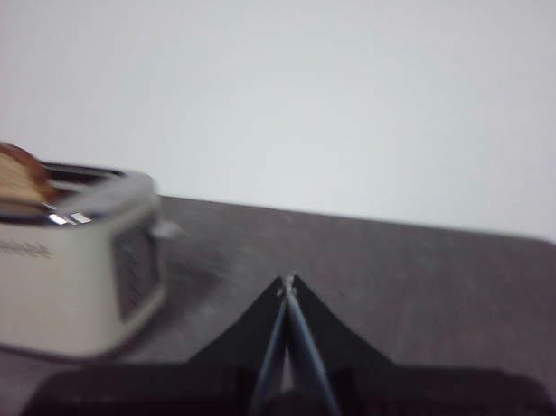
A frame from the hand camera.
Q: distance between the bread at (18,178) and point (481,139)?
27 inches
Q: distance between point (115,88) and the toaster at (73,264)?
22 inches
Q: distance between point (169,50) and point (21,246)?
21 inches
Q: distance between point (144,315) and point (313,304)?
16 inches
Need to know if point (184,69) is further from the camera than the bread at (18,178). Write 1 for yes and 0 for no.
1
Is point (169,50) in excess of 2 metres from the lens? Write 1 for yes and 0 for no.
0
